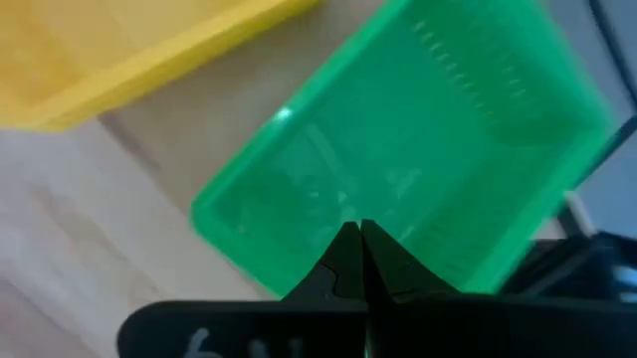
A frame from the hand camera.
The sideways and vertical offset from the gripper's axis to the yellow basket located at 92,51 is 0.143 m to the left and 0.061 m up.
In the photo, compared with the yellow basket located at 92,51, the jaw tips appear lower.
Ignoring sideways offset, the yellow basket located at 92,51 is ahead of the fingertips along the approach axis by 0.100 m.
